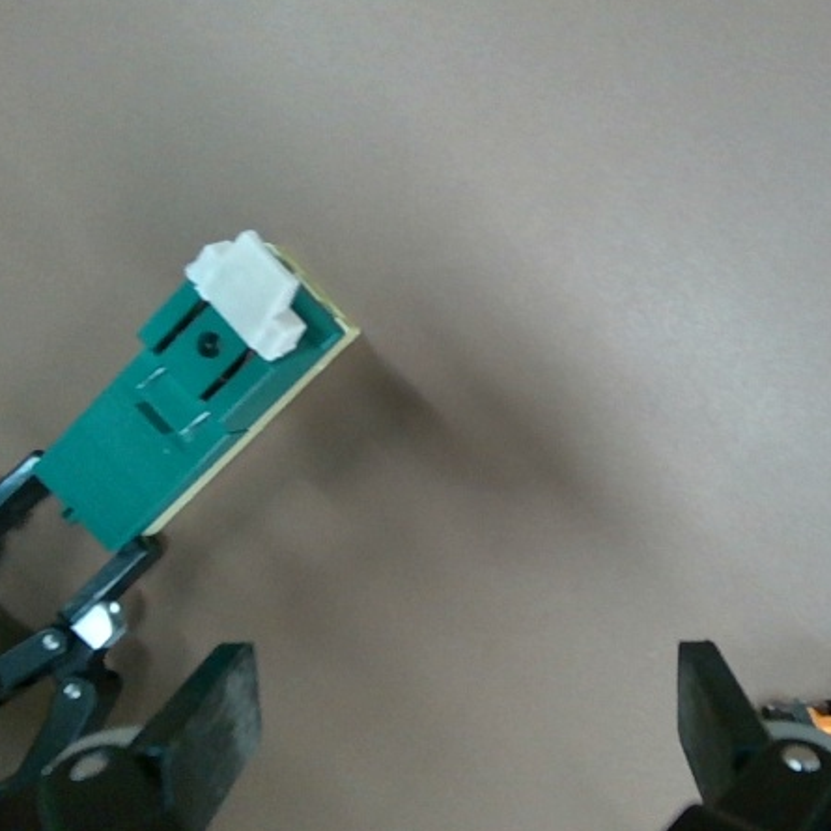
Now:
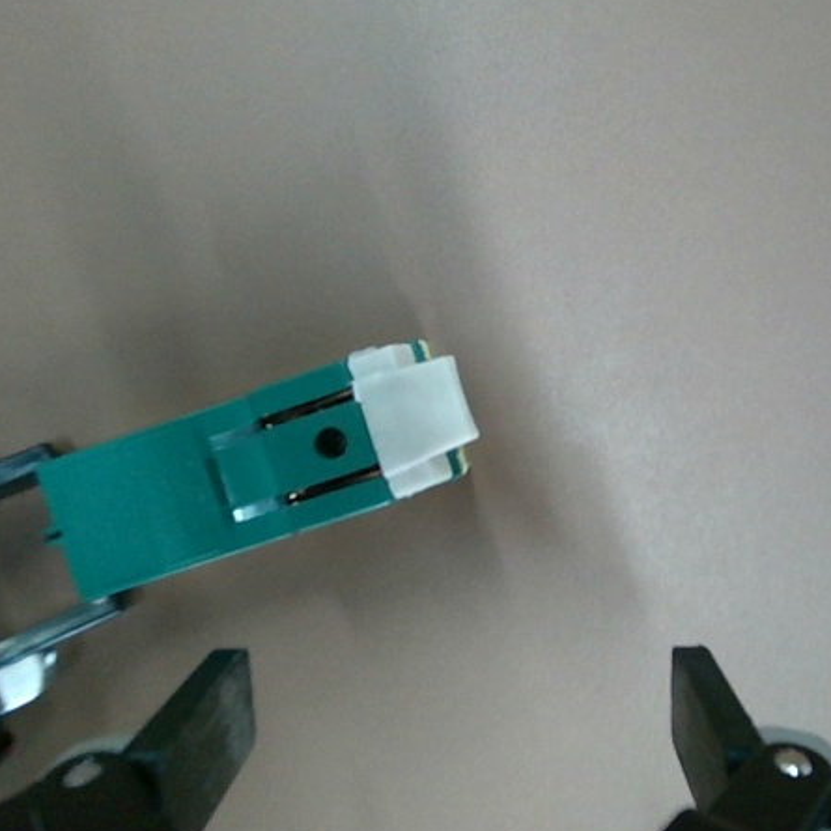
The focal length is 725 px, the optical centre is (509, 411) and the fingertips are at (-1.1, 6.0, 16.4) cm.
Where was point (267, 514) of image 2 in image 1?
[200, 424]
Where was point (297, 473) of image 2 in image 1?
[199, 378]
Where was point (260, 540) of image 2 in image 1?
[209, 448]
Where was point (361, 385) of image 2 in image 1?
[203, 287]
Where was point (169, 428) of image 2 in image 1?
[106, 395]
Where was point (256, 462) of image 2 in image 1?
[171, 386]
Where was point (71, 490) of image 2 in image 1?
[63, 474]
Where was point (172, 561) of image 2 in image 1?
[156, 494]
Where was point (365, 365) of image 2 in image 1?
[198, 269]
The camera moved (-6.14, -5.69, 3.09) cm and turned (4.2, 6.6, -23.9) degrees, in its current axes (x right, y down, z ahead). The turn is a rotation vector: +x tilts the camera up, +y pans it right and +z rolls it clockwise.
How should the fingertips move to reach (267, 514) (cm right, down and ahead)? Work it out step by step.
Match in image 1: (200, 424)
Lens distortion: small
Corrected for the turn = (200, 424) rotated by (-4.2, -6.6, 23.9) degrees = (111, 327)
Disparity in y = 327 − 514 = -187 px
Pixels from centre = 327 − 411 = -84 px
Depth = (focal length × move down − pixels from centre × move ahead) ÷ disparity = (725 × (-5.69) − (-84) × 3.09) ÷ (-187) = (-4125.25 − (-259.56)) ÷ (-187) = -3865.69 ÷ (-187) = 20.7 cm
Right of the camera = (x − centre x) × depth ÷ focal length = (267 − 509) × 20.7 ÷ 725 = -6.9 cm
Down from the camera = (y − centre y) × depth ÷ focal length = (514 − 411) × 20.7 ÷ 725 = 2.9 cm
Offset = (right, down, depth) − fingertips = (-6.9, 2.9, 20.7) − (-1.1, 6.0, 16.4) = (-5.8, -3.1, 4.3) cm
Is that point where the fingertips would close? no
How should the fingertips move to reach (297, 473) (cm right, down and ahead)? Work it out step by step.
Match in image 1: (199, 378)
Lens distortion: small
Corrected for the turn = (199, 378) rotated by (-4.2, -6.6, 23.9) degrees = (132, 283)
Disparity in y = 283 − 473 = -190 px
Pixels from centre = 283 − 411 = -128 px
Depth = (focal length × move down − pixels from centre × move ahead) ÷ disparity = (725 × (-5.69) − (-128) × 3.09) ÷ (-190) = (-4125.25 − (-395.52)) ÷ (-190) = -3729.73 ÷ (-190) = 19.6 cm
Right of the camera = (x − centre x) × depth ÷ focal length = (297 − 509) × 19.6 ÷ 725 = -5.7 cm
Down from the camera = (y − centre y) × depth ÷ focal length = (473 − 411) × 19.6 ÷ 725 = 1.7 cm
Offset = (right, down, depth) − fingertips = (-5.7, 1.7, 19.6) − (-1.1, 6.0, 16.4) = (-4.6, -4.3, 3.2) cm
Is that point where the fingertips would close? no
